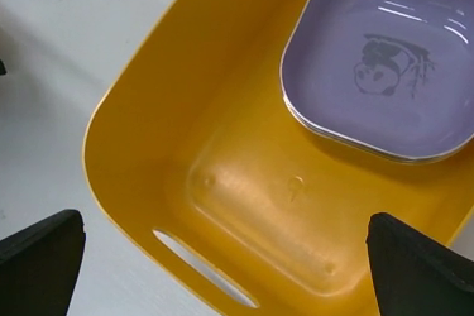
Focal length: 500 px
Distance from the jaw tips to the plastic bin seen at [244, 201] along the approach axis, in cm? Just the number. 14.0
